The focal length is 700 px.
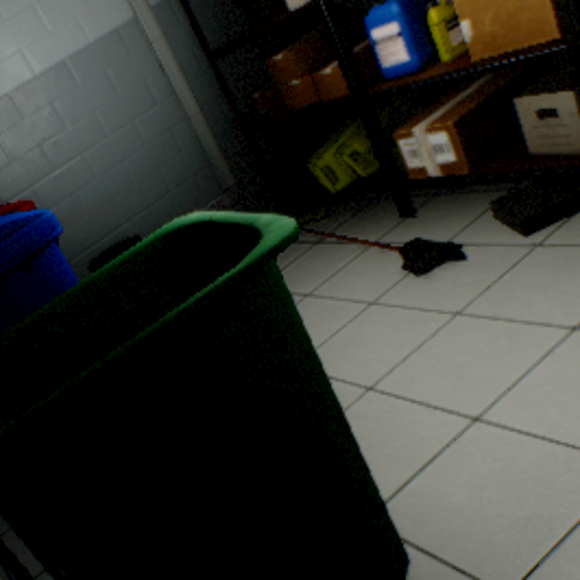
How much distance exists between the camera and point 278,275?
4.57ft

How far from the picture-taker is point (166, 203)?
4629 mm

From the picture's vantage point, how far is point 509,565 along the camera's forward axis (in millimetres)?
1765

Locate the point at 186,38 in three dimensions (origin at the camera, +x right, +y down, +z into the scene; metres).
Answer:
(-0.70, -1.57, 4.64)

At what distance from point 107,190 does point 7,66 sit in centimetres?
90

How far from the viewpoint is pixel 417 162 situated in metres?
3.84

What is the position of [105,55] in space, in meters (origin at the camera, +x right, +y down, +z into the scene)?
(-1.15, -1.40, 4.34)

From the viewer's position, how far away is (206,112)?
4.75 meters

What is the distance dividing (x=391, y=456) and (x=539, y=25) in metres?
1.76

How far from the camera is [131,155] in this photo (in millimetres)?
4471

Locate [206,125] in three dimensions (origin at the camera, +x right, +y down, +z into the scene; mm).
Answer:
(-584, -1043, 4701)

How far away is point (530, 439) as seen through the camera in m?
2.14

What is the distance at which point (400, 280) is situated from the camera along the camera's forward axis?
345cm

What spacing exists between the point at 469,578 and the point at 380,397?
94 centimetres

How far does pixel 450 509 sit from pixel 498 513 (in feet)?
0.43

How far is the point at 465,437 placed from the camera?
226 cm

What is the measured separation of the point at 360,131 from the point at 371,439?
94.9 inches
